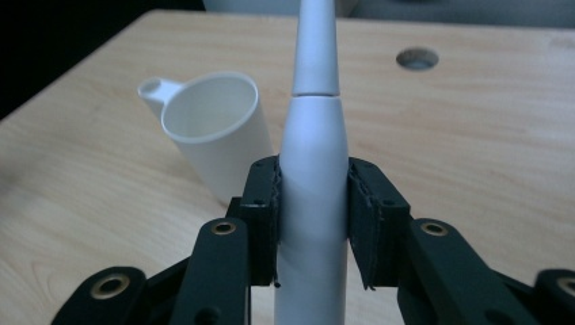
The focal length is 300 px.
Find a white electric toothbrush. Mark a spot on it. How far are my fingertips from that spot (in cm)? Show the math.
Where the fingertips would meet: pixel (310, 179), depth ≈ 11.2 cm
White electric toothbrush: pixel (312, 249), depth ≈ 9.0 cm
Forward = object depth - fingertip depth = 9.0 - 11.2 = -2.2 cm
Right of the fingertips ≈ -0.1 cm
Down from the fingertips ≈ 2.0 cm
Straight-line distance = √(forward² + right² + down²) = √((-2.2)² + (-0.1)² + 2.0²) = 3.0 cm
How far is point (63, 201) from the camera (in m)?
0.32
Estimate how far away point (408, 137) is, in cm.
29.0
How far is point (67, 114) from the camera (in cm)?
42.8
